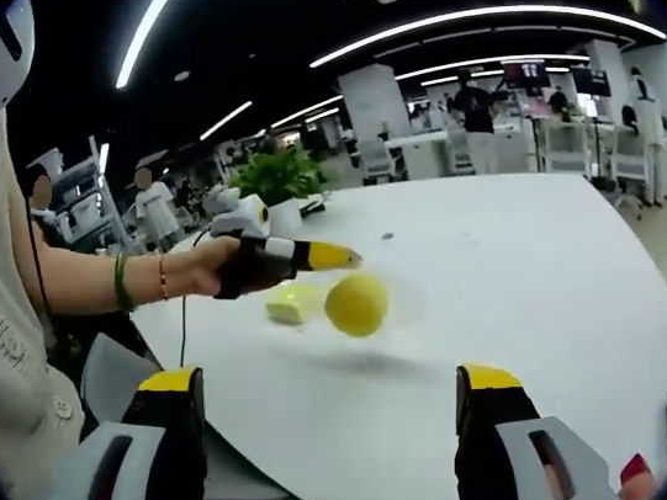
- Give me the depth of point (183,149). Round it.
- 4.76 m.
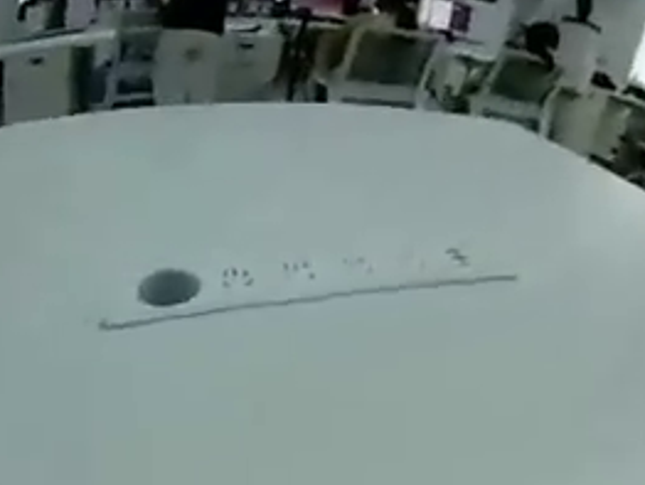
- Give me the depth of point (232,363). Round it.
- 0.26 m.
